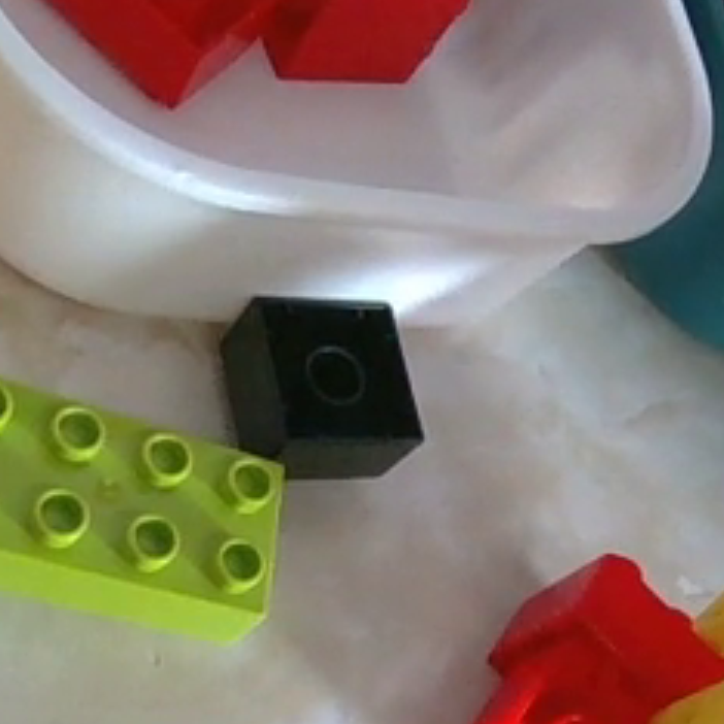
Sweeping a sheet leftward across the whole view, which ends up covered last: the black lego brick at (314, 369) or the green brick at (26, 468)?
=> the green brick
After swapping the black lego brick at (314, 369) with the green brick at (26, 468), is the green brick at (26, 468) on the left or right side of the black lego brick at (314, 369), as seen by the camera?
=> right
